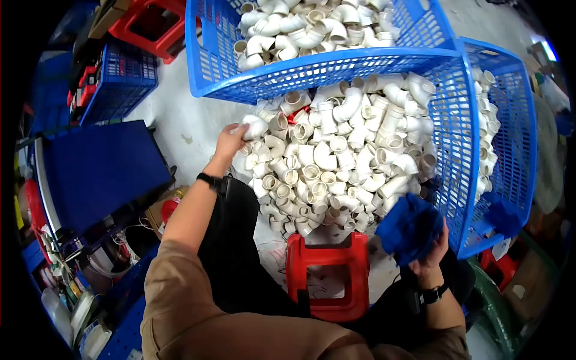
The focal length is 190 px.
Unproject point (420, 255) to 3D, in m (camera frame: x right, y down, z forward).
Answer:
(0.244, 0.155, 0.285)

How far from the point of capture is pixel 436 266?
267 millimetres

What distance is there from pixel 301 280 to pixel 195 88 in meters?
0.70

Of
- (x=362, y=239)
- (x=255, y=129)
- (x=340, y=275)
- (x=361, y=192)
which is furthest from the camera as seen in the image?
(x=340, y=275)

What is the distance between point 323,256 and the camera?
0.75 metres

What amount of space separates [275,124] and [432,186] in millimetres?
723

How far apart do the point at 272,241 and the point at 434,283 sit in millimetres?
800

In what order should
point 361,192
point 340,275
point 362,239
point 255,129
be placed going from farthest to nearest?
point 340,275 → point 362,239 → point 361,192 → point 255,129

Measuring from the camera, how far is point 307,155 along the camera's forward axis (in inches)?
25.46

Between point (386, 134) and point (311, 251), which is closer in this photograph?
point (386, 134)

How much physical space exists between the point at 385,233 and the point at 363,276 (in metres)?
0.41

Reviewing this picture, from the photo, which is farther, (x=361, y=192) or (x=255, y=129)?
(x=361, y=192)

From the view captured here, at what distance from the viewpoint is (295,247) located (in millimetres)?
858

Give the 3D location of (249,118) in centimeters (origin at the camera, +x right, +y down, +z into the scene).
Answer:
(-14.5, -17.8, 53.0)

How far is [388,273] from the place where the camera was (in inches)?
38.42

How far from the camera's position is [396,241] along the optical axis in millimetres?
334

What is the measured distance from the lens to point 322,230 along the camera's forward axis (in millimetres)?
899

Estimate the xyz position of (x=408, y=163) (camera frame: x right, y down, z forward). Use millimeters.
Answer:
(378, -49, 551)

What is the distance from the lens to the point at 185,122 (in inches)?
31.64

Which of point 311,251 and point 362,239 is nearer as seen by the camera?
point 311,251

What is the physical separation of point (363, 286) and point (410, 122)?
0.62 m

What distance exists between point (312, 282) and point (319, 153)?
79.9 centimetres

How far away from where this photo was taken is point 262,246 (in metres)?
0.95
